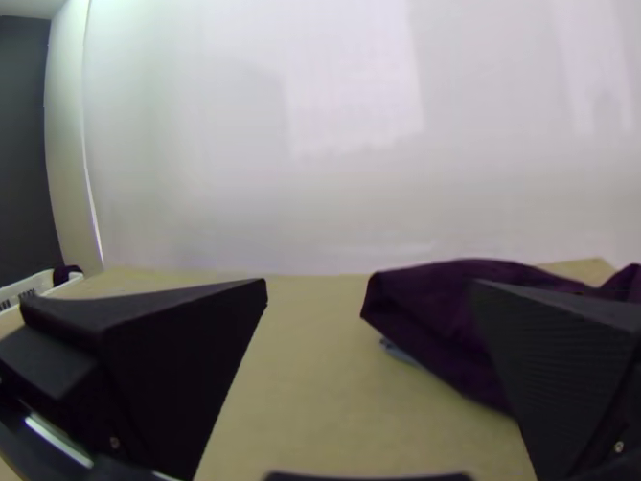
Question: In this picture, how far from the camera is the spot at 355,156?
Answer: Maybe 66.6 centimeters.

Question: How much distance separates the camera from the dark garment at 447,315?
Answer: The dark garment at 447,315 sits about 30.8 centimeters away.

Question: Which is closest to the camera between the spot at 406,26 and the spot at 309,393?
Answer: The spot at 309,393 is closest.

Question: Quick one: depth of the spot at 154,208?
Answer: Estimated at 93.8 centimeters.

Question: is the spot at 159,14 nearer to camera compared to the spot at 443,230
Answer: No.

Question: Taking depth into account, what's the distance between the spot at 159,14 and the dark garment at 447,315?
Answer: ~112.7 centimeters

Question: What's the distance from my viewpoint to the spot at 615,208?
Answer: I'd say 47.7 centimeters.

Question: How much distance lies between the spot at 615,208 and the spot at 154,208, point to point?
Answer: I get 122.0 centimeters.

